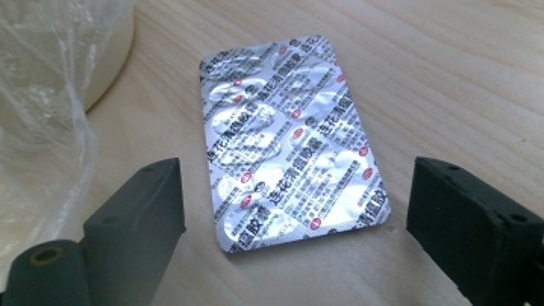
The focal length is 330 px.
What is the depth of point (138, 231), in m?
0.067
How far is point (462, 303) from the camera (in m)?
0.099
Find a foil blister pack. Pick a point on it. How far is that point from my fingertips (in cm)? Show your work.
Where the fingertips would meet: pixel (293, 176), depth ≈ 11.2 cm
Foil blister pack: pixel (291, 141), depth ≈ 11.9 cm
Ahead = object depth - fingertip depth = 11.9 - 11.2 = 0.7 cm
Right of the fingertips ≈ 0.0 cm
Down from the fingertips ≈ -1.2 cm
Straight-line distance = sqrt(ahead^2 + right^2 + down^2) = sqrt(0.7^2 + 0.0^2 + (-1.2)^2) = 1.4 cm
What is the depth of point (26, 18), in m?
0.075
